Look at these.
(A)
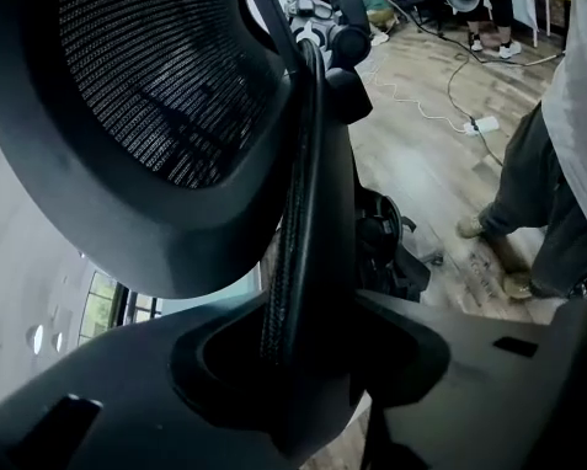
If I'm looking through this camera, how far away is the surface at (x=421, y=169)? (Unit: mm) 1124 mm.
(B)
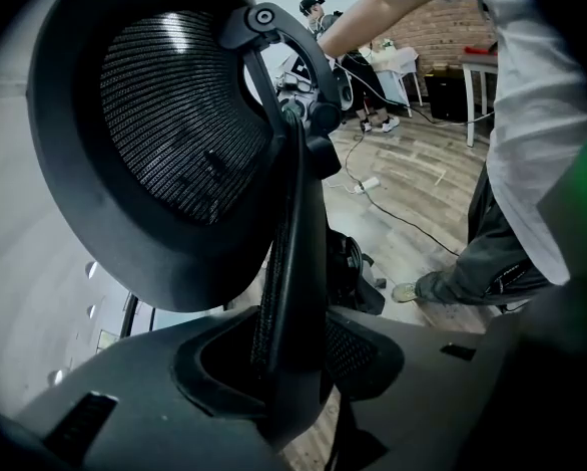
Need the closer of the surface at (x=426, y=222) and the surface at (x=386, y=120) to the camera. the surface at (x=426, y=222)
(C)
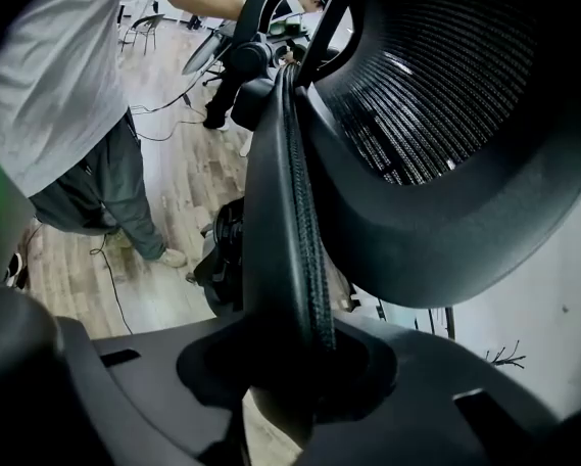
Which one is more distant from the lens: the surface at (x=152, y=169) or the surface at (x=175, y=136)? The more distant is the surface at (x=175, y=136).
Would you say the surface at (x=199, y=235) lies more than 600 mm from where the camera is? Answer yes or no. Yes
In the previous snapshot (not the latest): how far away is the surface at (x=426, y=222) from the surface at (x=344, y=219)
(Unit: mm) Around 759 mm.
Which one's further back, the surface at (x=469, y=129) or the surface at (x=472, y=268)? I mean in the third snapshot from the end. The farther one is the surface at (x=469, y=129).
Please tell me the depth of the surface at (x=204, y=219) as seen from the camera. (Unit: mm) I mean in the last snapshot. I'd estimate 1156 mm.
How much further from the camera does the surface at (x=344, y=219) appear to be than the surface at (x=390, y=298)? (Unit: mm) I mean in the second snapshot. That's about 576 mm.
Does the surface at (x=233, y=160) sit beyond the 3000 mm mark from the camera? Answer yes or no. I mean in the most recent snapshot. No
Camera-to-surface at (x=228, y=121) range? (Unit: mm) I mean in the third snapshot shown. Looks like 1631 mm.
